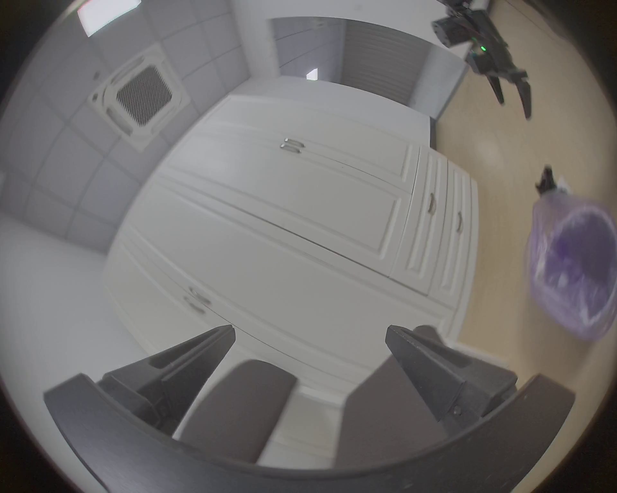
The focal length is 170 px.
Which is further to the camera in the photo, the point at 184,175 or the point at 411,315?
the point at 184,175

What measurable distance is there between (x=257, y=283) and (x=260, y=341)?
0.20 metres

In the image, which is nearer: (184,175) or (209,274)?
(209,274)

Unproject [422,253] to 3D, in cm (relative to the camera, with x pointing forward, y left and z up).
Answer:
(58.6, -46.0, -2.4)

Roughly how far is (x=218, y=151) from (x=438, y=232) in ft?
3.71

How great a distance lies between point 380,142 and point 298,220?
0.62m

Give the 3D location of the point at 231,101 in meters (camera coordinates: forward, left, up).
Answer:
(0.870, 0.537, 1.022)

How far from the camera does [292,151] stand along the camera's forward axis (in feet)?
2.36

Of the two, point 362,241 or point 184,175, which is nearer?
point 362,241

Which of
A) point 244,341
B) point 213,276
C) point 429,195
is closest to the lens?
point 244,341

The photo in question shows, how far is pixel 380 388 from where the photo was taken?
285mm

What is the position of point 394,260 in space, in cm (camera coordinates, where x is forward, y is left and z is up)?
(58.4, -32.8, -5.0)

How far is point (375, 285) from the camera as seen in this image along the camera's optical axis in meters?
0.57

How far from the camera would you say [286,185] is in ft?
2.20

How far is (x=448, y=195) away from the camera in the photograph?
655 millimetres

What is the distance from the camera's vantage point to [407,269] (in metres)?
0.57

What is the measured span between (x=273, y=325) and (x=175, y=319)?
418mm

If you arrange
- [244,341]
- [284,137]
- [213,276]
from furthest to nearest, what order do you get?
1. [284,137]
2. [213,276]
3. [244,341]

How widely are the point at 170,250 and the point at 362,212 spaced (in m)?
0.83

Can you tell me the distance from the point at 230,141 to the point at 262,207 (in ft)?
1.60

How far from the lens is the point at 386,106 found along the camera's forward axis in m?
1.62

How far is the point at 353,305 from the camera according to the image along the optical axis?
0.55m

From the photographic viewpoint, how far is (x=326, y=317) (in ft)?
1.78
